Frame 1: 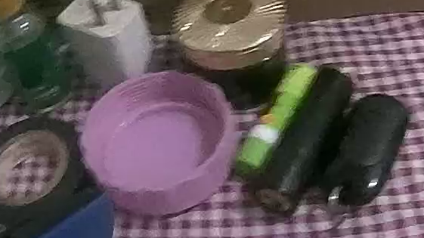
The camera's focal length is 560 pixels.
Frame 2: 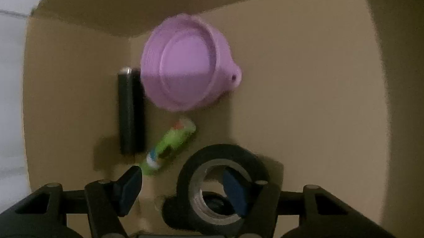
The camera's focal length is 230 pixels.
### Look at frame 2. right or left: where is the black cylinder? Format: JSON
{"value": "left"}

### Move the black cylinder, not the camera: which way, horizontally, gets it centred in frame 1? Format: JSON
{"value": "left"}

